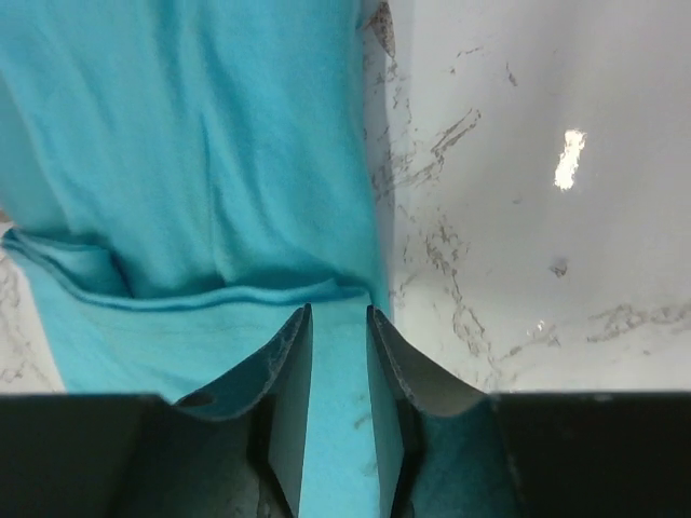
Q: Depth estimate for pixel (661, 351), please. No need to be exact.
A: 14 cm.
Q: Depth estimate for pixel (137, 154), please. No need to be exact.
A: 17 cm.
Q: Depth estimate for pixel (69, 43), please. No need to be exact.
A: 16 cm.
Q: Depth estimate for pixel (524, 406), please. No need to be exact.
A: 3 cm.
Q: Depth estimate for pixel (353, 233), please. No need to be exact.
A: 15 cm.
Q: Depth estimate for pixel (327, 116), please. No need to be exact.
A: 14 cm.
